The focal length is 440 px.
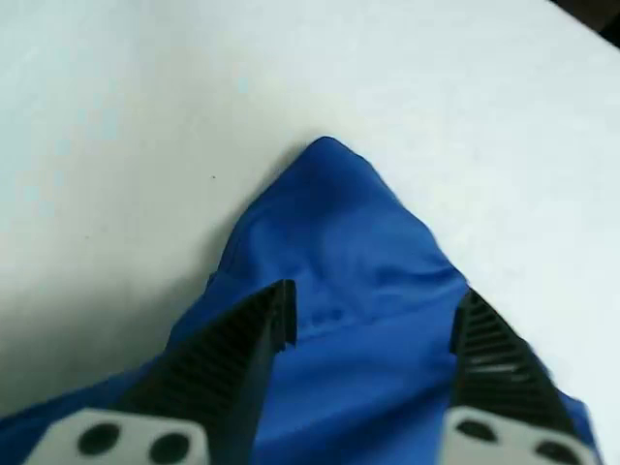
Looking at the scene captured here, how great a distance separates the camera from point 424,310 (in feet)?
0.64

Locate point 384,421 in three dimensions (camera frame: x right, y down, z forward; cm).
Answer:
(2.7, 7.9, 18.3)

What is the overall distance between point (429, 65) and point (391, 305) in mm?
129

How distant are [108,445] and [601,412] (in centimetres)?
21.8

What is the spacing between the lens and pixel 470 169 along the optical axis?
0.22 m

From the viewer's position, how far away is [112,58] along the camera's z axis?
21.2 cm

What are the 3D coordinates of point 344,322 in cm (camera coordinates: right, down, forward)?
(1.1, 3.9, 19.0)

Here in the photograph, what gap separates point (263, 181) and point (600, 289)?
0.17m

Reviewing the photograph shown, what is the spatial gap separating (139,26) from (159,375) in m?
0.19

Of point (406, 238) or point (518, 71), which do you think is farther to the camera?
point (518, 71)

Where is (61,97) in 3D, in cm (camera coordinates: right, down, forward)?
(-12.1, -6.3, 20.5)

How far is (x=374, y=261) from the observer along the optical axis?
191 millimetres

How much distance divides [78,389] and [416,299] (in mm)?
144

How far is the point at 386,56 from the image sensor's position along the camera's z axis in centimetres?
22.9

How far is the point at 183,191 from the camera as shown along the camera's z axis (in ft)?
0.67

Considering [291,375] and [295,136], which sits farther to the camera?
[295,136]

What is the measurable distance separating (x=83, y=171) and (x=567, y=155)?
0.782 ft

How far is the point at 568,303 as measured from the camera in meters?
0.21

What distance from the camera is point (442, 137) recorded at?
0.733 ft

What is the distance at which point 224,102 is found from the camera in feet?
0.70
